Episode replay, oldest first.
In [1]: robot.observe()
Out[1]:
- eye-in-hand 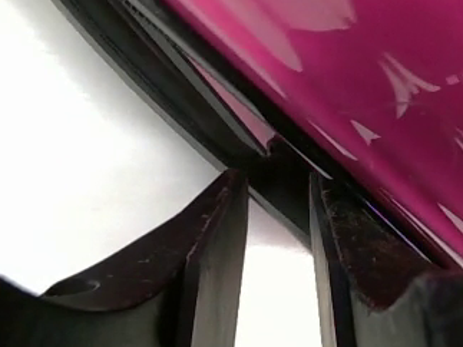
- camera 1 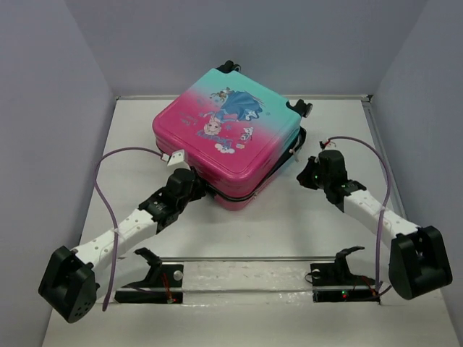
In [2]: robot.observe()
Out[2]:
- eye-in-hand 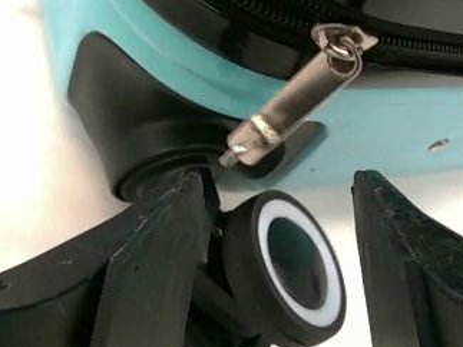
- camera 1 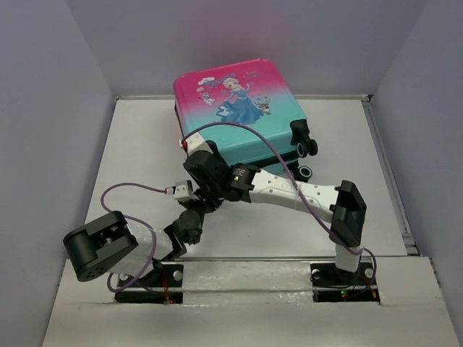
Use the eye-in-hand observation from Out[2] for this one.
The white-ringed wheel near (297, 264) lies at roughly 18.3 cm from the camera.
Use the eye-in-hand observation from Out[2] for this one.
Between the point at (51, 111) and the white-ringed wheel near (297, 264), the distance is 12.6 cm.
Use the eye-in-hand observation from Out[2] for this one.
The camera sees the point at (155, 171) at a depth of 18.5 cm.
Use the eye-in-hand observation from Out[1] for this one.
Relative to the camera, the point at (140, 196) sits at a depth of 23.9 cm.
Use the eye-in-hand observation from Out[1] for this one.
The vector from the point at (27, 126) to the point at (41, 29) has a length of 3.8 cm.
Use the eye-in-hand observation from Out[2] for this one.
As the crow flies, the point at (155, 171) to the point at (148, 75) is 3.1 cm.
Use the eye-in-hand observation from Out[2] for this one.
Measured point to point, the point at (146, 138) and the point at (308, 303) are 7.3 cm apart.
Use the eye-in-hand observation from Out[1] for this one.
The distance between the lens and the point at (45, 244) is 22.9 cm.
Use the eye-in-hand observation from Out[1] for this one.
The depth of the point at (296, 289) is 26.1 cm.
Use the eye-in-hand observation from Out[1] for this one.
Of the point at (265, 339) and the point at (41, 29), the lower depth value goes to the point at (41, 29).
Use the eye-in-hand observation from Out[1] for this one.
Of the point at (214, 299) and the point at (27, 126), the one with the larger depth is the point at (27, 126).
